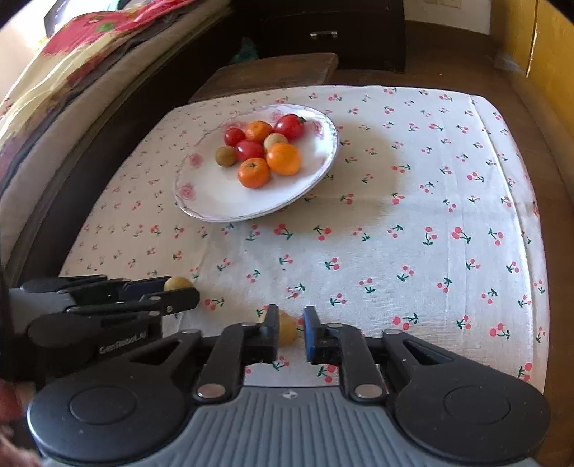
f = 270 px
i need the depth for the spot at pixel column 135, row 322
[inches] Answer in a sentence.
The distance between the lens and the spot at pixel column 135, row 322 is 5 inches.
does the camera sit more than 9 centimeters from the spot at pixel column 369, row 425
No.
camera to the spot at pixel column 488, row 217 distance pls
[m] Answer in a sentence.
The distance from the camera to the spot at pixel column 488, row 217 is 0.19 meters.
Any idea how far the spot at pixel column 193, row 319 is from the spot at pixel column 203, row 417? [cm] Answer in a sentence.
The spot at pixel column 193, row 319 and the spot at pixel column 203, row 417 are 19 centimeters apart.
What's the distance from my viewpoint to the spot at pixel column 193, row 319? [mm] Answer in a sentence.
Along the camera's viewing axis, the spot at pixel column 193, row 319 is 225 millimeters out.
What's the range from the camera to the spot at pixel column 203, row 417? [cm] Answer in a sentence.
The depth of the spot at pixel column 203, row 417 is 5 centimeters.
